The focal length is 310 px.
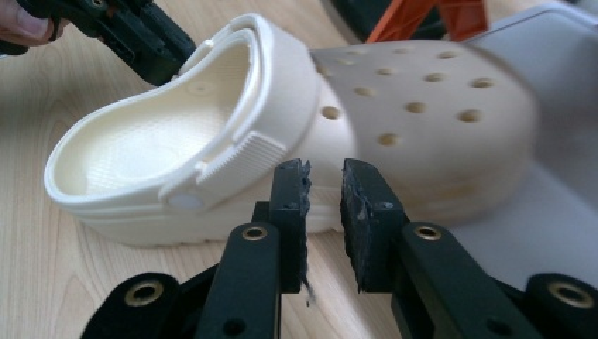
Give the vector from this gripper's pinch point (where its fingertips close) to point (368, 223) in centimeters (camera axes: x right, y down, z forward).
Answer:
(0.9, 0.7, -3.7)

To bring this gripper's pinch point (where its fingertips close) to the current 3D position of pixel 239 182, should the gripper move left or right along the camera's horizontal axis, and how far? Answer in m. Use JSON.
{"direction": "left", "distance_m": 0.035}

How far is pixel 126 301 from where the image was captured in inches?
2.13

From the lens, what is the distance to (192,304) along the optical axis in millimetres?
62

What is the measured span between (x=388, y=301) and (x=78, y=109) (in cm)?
29.1

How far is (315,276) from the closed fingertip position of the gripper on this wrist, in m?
0.08

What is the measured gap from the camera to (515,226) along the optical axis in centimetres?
17.1

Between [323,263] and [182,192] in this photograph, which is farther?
[323,263]

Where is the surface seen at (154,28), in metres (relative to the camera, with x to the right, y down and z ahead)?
(-0.087, -0.084, 0.183)

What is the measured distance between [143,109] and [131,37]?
40mm

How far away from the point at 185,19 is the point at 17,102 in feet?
0.58

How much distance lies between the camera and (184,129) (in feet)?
0.60

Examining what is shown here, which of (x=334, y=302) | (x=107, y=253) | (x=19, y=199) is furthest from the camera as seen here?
(x=19, y=199)

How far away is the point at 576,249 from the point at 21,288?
0.32 metres

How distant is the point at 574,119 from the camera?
210mm

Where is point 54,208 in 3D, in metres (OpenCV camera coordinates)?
(-0.171, 0.027, 0.213)

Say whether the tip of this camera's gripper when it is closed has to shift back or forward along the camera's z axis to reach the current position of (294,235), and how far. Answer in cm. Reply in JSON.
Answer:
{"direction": "back", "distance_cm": 3.6}

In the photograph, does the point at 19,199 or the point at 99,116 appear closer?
the point at 99,116

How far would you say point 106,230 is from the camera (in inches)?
6.77

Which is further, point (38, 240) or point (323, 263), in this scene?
point (38, 240)

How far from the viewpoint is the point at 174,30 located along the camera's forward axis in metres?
0.19

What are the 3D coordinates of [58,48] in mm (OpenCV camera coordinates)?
(-254, -128, 323)

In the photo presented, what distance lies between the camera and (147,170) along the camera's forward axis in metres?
0.18

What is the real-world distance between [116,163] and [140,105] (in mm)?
37

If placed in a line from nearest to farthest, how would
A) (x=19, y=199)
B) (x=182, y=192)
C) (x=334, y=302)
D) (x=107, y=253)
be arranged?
(x=182, y=192) < (x=334, y=302) < (x=107, y=253) < (x=19, y=199)

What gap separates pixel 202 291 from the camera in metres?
0.07

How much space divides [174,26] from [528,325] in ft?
0.69
